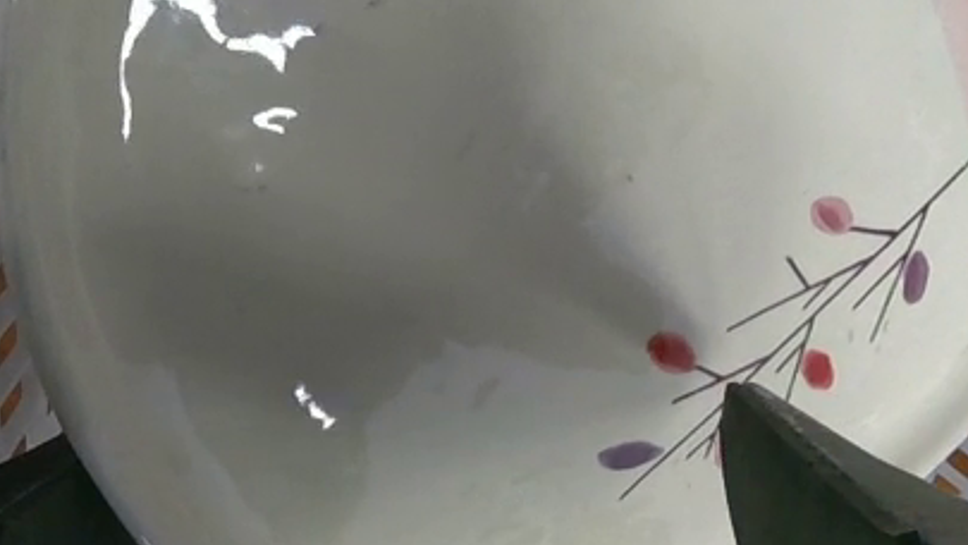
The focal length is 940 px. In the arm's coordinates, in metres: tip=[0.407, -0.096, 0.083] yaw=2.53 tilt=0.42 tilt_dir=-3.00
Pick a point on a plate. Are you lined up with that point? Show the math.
Plate: at (515, 58)
Spot straight below the gripper: (460, 400)
Gap right in the image ≈ 0.008 m
Gap up in the image ≈ 0.057 m
Image right, in the arm's axes = (cos(yaw), sin(yaw)) = (cos(2.53), sin(2.53)) = (-0.819, 0.574)
Image up, in the arm's axes = (-sin(yaw), cos(yaw)) = (-0.574, -0.819)
Move = gap right × image right + gap up × image up = 0.008 × (-0.819, 0.574) + 0.057 × (-0.574, -0.819) = (-0.039, -0.042) m
New position = tip + move = (0.407, -0.096) + (-0.039, -0.042) = (0.368, -0.138) m
Distance to move = √((-0.039)² + (-0.042)²) = 0.057 m
Lined up (within 0.02 m)? 0.057 ≥ 0.02, so no
